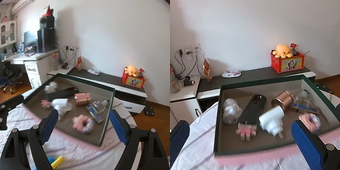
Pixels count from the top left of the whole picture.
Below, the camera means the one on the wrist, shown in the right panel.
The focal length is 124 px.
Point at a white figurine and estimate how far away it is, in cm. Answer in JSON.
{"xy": [231, 112], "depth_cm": 28.4}
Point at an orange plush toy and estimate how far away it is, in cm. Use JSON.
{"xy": [283, 50], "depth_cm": 111.5}
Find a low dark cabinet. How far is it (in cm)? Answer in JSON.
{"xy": [258, 73], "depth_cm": 124.5}
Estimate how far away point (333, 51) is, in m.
1.41
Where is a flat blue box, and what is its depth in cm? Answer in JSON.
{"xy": [305, 107], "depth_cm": 29.8}
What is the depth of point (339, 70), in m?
1.60
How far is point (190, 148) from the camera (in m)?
0.25
